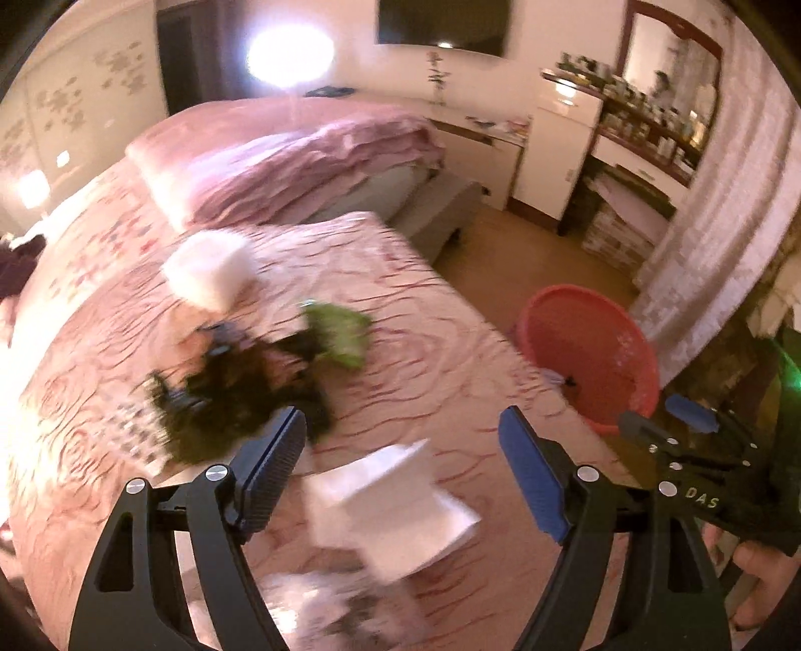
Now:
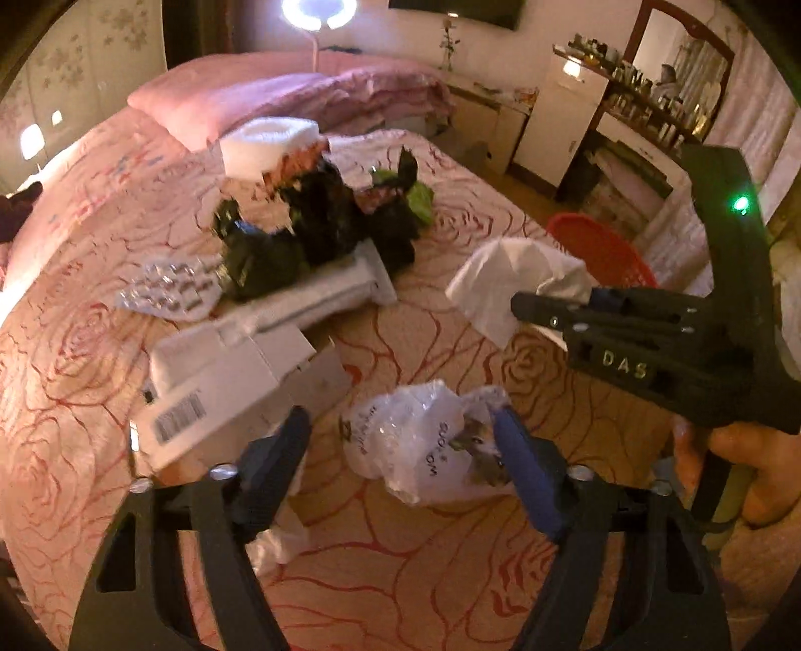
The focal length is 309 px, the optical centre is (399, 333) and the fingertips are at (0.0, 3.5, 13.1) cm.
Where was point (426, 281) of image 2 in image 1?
[345, 442]
